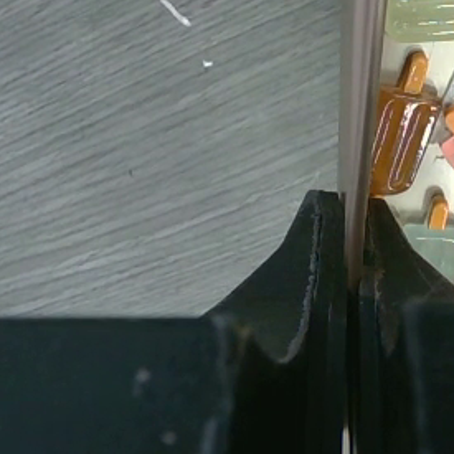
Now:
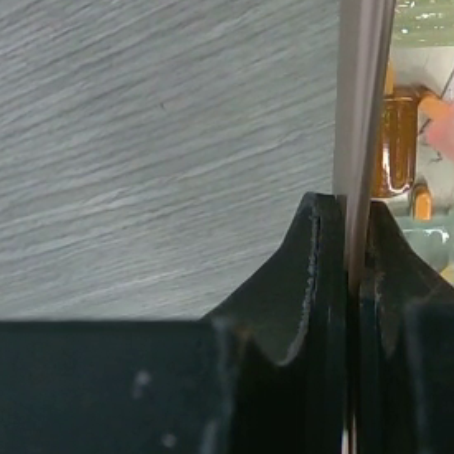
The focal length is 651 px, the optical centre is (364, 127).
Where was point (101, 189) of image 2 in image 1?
[73, 252]
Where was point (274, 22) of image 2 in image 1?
[233, 95]
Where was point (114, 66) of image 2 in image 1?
[86, 138]
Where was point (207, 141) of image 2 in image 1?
[173, 204]
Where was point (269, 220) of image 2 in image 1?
[233, 277]
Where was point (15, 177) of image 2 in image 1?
out of view
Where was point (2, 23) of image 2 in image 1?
out of view
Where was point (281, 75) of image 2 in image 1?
[241, 142]
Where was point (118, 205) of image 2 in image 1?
[89, 267]
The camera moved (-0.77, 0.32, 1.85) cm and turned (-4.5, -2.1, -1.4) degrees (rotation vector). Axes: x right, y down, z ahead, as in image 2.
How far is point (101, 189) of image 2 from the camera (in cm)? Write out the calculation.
Match in image 1: (73, 252)
Lens distortion: small
Without the rotation = (73, 252) rotated by (4.5, 2.1, 1.4) degrees = (102, 192)
Parallax in y = 192 − 189 = 3 px, too small to triangulate
Depth ≈ 22.4 cm
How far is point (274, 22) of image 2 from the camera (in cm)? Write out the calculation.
Match in image 1: (233, 95)
Lens distortion: small
Without the rotation = (233, 95) rotated by (4.5, 2.1, 1.4) degrees = (258, 41)
Parallax in y = 41 − 22 = 19 px
Pixels from centre = 41 − 127 = -86 px
Depth = (focal length × move down − pixels from centre × move ahead) / parallax = (651 × 0.32 − (-86) × 1.85) / 19 = (208.32 − (-159.1)) / 19 = 367.42 / 19 = 19.3 cm
